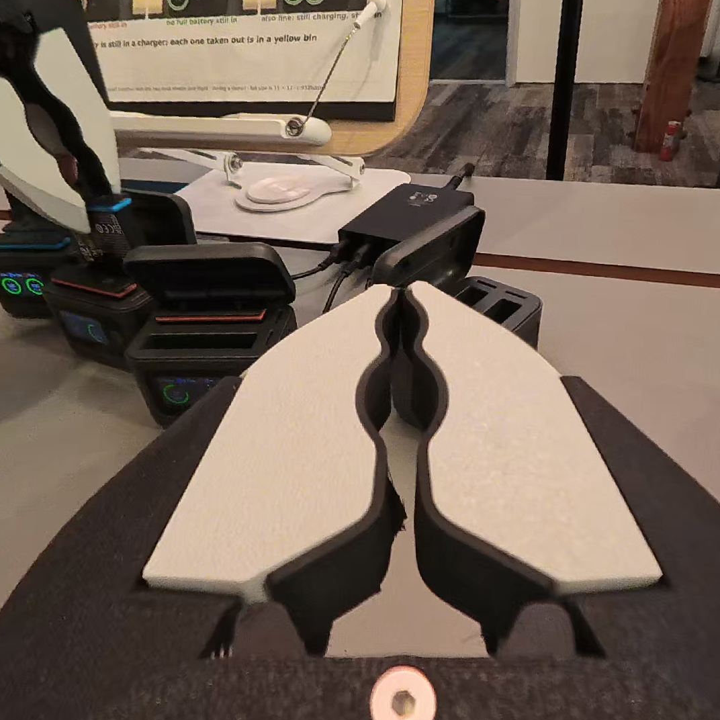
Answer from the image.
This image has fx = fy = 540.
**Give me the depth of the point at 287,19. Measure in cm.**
about 33.9 centimetres

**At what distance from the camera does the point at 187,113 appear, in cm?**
about 37.6 centimetres

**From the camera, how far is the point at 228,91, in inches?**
about 14.3 inches

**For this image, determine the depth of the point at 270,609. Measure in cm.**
about 6.3 centimetres

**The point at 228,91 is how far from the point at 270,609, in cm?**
about 37.4 centimetres

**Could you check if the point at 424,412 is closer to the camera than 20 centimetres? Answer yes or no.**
yes

